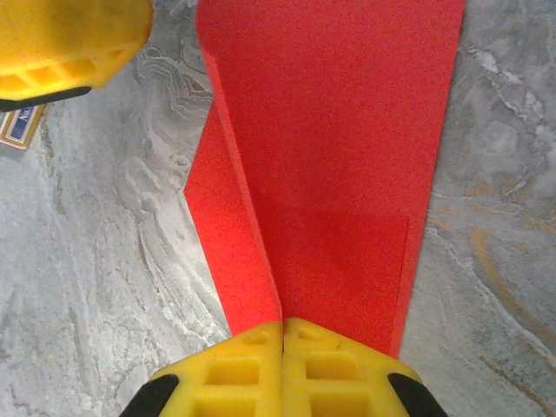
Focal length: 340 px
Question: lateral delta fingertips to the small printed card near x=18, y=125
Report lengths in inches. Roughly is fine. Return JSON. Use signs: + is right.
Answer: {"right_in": -8}

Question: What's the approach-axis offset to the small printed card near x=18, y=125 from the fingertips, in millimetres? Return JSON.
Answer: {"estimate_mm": 185}

